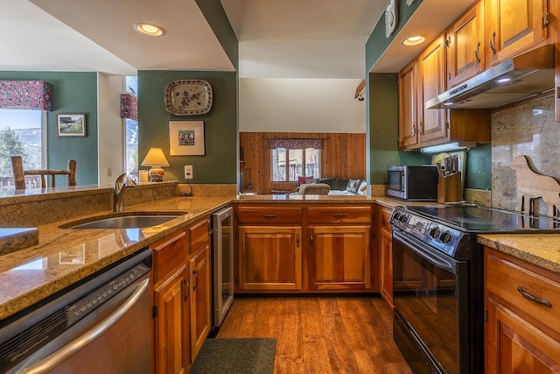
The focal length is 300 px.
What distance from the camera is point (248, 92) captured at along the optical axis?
6.82 m

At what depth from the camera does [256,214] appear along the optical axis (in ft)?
8.21

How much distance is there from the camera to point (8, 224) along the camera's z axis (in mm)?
1179

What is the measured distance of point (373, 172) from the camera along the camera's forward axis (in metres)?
2.90

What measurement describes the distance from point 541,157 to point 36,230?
2.30m

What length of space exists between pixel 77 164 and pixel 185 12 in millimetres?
2881

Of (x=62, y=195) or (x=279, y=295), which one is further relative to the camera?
(x=279, y=295)

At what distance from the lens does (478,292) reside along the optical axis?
1134 mm

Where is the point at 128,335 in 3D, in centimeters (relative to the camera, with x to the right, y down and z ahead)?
(-45, 44, 88)

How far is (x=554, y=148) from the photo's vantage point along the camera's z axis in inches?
60.4

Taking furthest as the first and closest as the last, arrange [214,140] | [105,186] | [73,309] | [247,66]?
[247,66]
[214,140]
[105,186]
[73,309]

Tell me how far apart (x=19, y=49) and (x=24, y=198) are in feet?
9.67

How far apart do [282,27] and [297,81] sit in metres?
4.10

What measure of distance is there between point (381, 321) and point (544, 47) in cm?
185

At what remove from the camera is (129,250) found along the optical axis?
922 millimetres

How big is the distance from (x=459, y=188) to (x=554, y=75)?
1095mm

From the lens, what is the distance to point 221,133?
2.95 meters

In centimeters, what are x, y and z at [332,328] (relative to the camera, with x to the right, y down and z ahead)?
(37, 98, 209)

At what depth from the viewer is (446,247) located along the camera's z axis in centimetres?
122

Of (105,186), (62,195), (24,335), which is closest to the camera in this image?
(24,335)

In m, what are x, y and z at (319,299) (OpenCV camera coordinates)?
(0.34, 0.96, 2.54)

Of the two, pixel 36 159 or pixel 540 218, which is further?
pixel 36 159

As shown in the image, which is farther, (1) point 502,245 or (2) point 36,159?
(2) point 36,159
